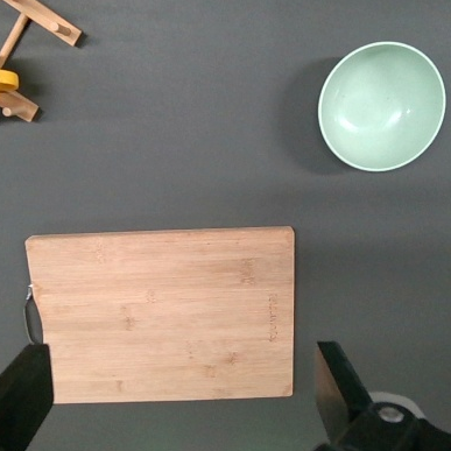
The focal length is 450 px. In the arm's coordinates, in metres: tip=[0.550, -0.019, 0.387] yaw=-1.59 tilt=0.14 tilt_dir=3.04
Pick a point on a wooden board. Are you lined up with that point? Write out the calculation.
Wooden board: pixel (159, 315)
Going straight down, the gripper lands at: (207, 179)
Gap right in the image ≈ -0.067 m
Gap up in the image ≈ -0.174 m
Image right, in the arm's axes = (cos(yaw), sin(yaw)) = (cos(-1.59), sin(-1.59)) = (-0.019, -1.000)
Image up, in the arm's axes = (-sin(yaw), cos(yaw)) = (1.000, -0.019)
Move = gap right · image right + gap up · image up = -0.067 · (-0.019, -1.000) + (-0.174) · (1.000, -0.019) = (-0.173, 0.070) m
Target = tip + move = (0.550, -0.019) + (-0.173, 0.070) = (0.377, 0.051) m
Distance to move = √((-0.173)² + 0.070²) = 0.187 m
Lined up (within 0.02 m)? 0.187 ≥ 0.02, so no
